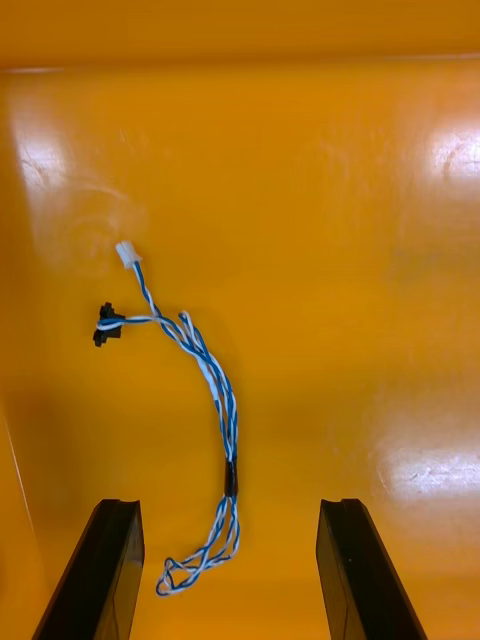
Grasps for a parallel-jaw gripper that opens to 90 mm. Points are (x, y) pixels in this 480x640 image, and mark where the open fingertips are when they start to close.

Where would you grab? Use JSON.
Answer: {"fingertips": [[120, 368], [128, 276]]}

